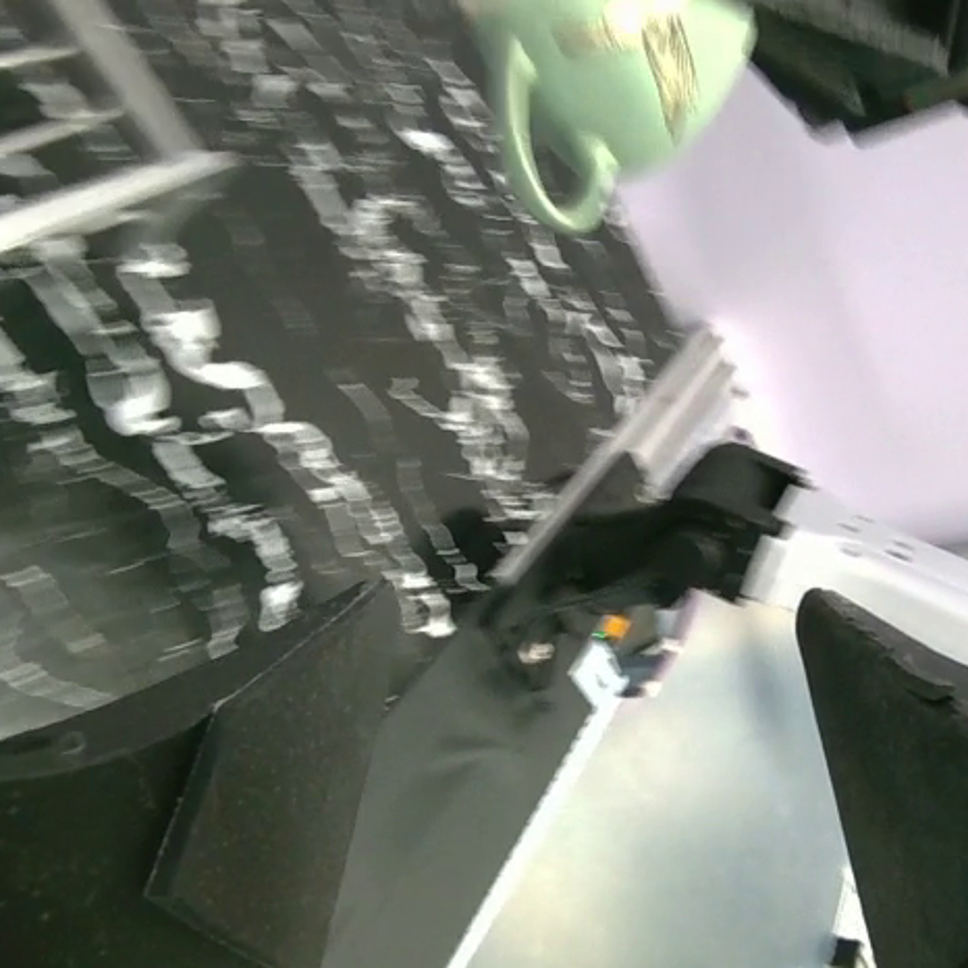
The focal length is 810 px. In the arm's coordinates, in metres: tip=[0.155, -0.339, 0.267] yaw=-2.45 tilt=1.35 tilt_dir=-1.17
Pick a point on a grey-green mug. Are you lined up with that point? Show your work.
Grey-green mug: pixel (615, 82)
Spot straight below the gripper: (65, 694)
Offset right in the image ≈ 0.013 m
Offset up in the image ≈ 0.145 m
Image right, in the arm's axes = (cos(yaw), sin(yaw)) = (cos(-2.45), sin(-2.45)) = (-0.770, -0.638)
Image up, in the arm's axes = (-sin(yaw), cos(yaw)) = (0.638, -0.770)
Move = offset right × image right + offset up × image up = 0.013 × (-0.770, -0.638) + 0.145 × (0.638, -0.770) = (0.082, -0.120) m
Goal = tip + move = (0.155, -0.339) + (0.082, -0.120) = (0.237, -0.459) m
Length of the move = √(0.082² + (-0.120)²) = 0.145 m
Lined up (within 0.02 m)? 0.145 ≥ 0.02, so no
